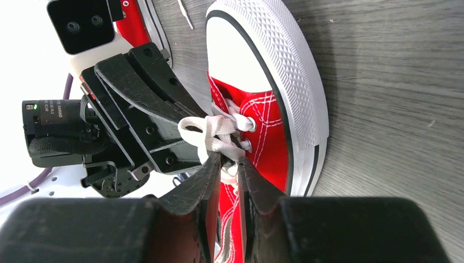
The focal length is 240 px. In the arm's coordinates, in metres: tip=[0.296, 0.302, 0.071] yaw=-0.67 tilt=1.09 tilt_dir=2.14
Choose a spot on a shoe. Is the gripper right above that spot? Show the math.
Shoe: at (270, 104)
Going straight down, the gripper lands at: (229, 158)
Error right in the image ≈ 0.012 m
Error up in the image ≈ 0.039 m
Image right, in the arm's axes = (cos(yaw), sin(yaw)) = (cos(-0.67), sin(-0.67)) = (0.784, -0.621)
Image up, in the arm's axes = (-sin(yaw), cos(yaw)) = (0.621, 0.784)
Move = error right × image right + error up × image up = 0.012 × (0.784, -0.621) + 0.039 × (0.621, 0.784) = (0.034, 0.023) m
Target = tip + move = (0.296, 0.302) + (0.034, 0.023) = (0.330, 0.325) m
Distance to move = √(0.034² + 0.023²) = 0.041 m
Lined up (within 0.02 m)? 0.041 ≥ 0.02, so no
